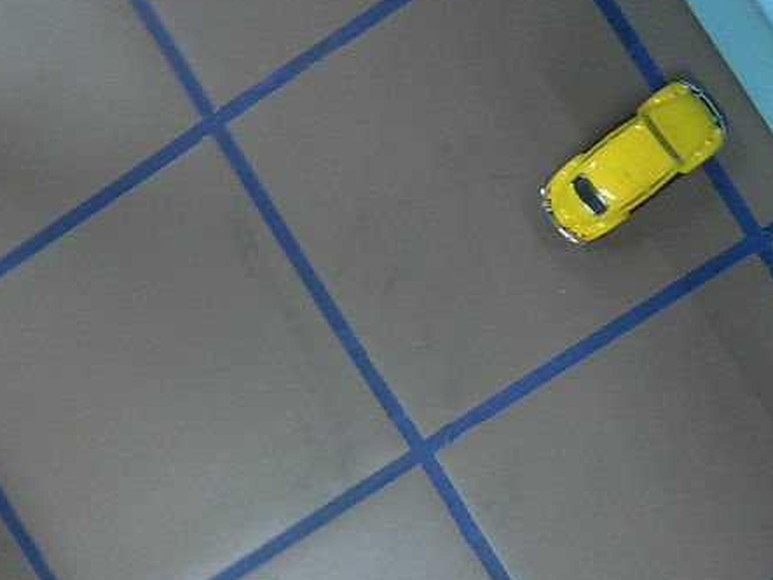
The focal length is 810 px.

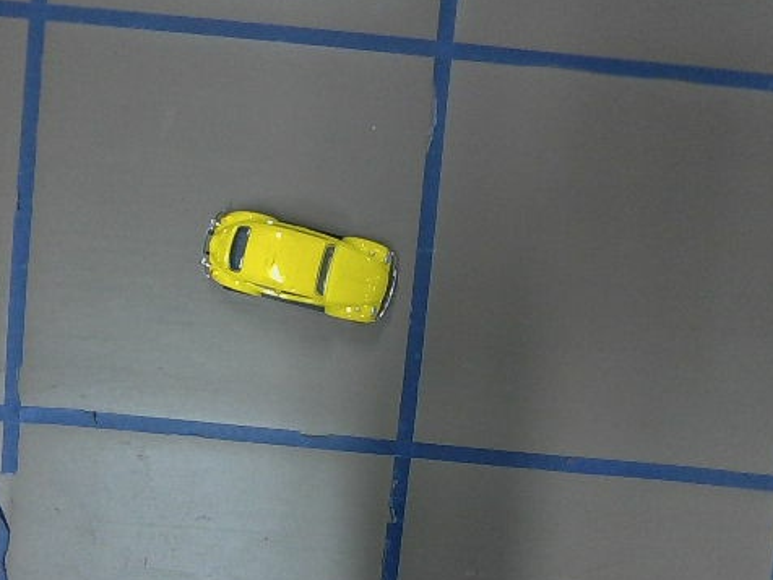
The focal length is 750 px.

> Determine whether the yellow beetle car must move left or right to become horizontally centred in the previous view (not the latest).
Left.
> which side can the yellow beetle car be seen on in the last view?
Left.
